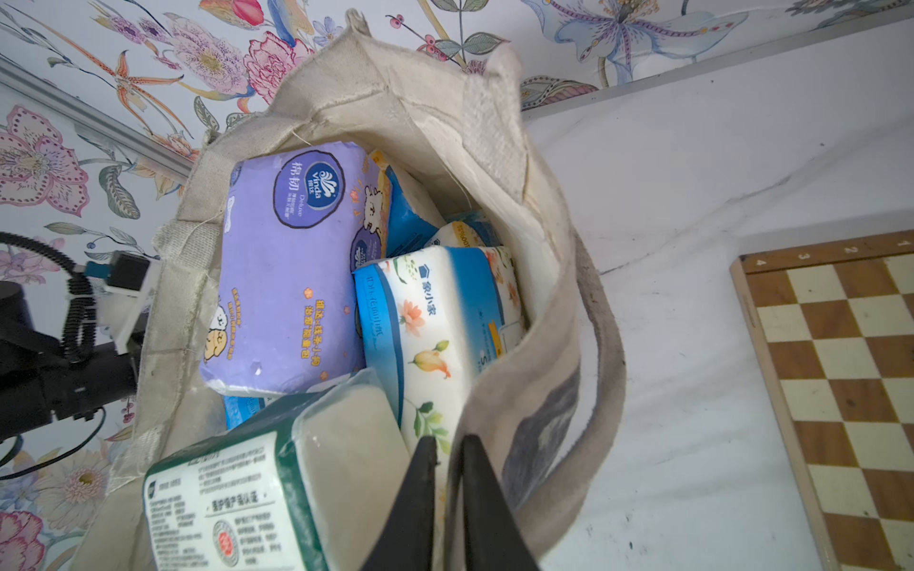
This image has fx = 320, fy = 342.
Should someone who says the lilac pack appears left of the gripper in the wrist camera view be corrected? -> no
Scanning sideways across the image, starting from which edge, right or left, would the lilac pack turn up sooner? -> left
